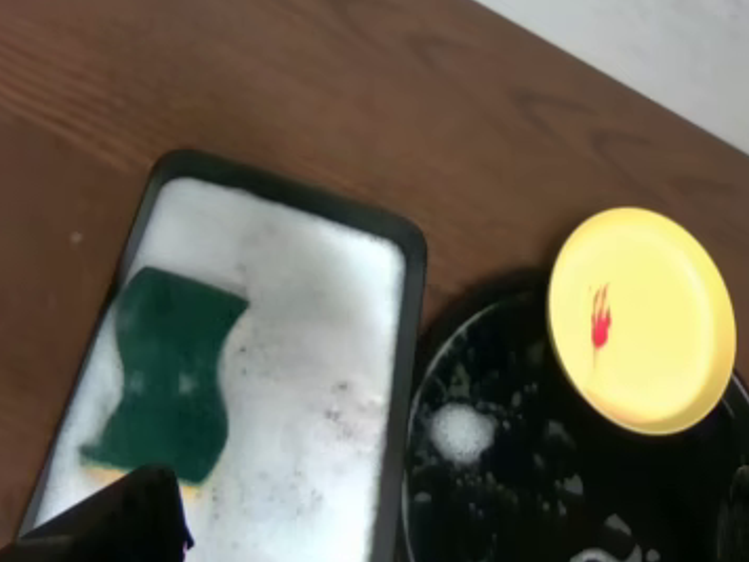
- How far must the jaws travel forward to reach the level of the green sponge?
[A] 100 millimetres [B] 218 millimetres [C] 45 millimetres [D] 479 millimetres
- [B]
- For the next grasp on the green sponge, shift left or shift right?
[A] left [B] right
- [A]
